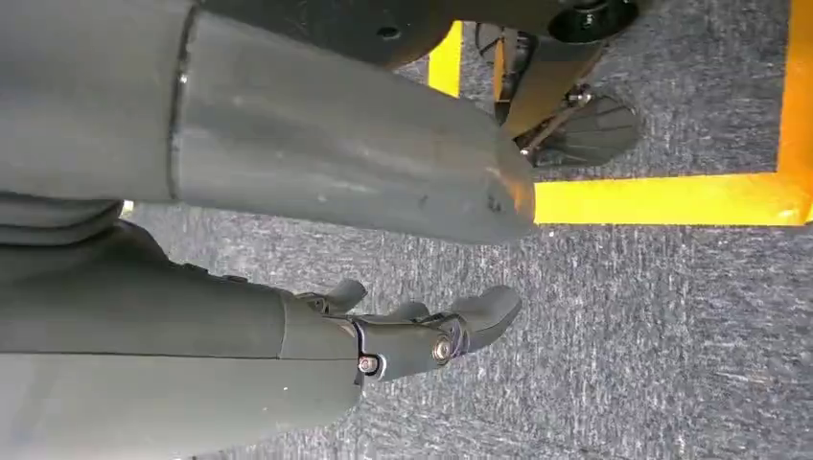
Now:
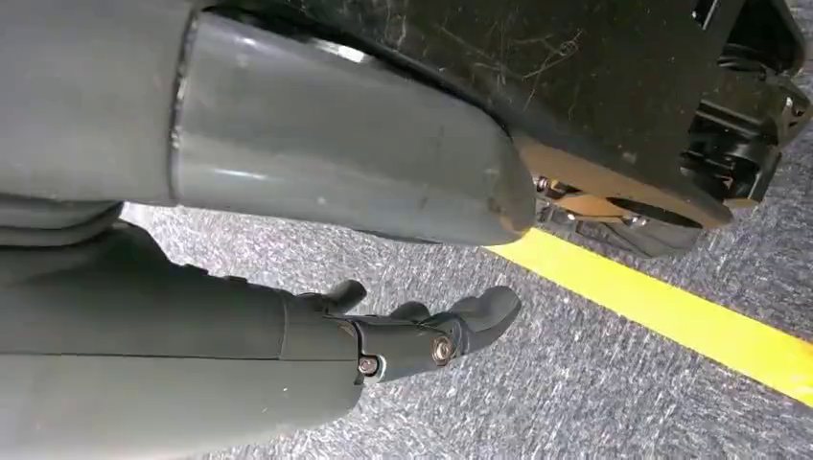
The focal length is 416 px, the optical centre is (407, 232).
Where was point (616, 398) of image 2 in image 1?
[634, 301]
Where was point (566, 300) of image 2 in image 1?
[551, 234]
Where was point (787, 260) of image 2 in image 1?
[718, 113]
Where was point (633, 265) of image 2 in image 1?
[596, 177]
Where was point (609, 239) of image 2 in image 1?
[565, 160]
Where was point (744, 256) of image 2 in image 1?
[683, 126]
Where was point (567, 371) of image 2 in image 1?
[580, 298]
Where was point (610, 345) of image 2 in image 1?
[607, 255]
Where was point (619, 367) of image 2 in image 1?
[624, 271]
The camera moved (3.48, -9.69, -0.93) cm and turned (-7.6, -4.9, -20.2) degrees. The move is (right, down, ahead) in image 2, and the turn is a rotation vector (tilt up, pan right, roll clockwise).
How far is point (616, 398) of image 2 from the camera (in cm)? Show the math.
Same point in image 1: (634, 301)
Lens distortion: small
With the camera's turn undone = (634, 301) rotated by (7.6, 4.9, 20.2) degrees = (645, 330)
Parallax in y = 330 − 398 = -68 px
Pixels from centre = 330 − 232 = 98 px
Depth = (focal length × move down − pixels from centre × move ahead) ÷ parallax = (416 × (-9.69) − 98 × (-0.93)) ÷ (-68) = (-4031.04 − (-91.14)) ÷ (-68) = -3939.9 ÷ (-68) = 57.9 cm
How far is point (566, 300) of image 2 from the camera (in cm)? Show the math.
Same point in image 1: (551, 234)
Lens distortion: small
With the camera's turn undone = (551, 234) rotated by (7.6, 4.9, 20.2) degrees = (591, 237)
Parallax in y = 237 − 300 = -63 px
Pixels from centre = 237 − 232 = 5 px
Depth = (focal length × move down − pixels from centre × move ahead) ÷ parallax = (416 × (-9.69) − 5 × (-0.93)) ÷ (-63) = (-4031.04 − (-4.65)) ÷ (-63) = -4026.39 ÷ (-63) = 63.9 cm
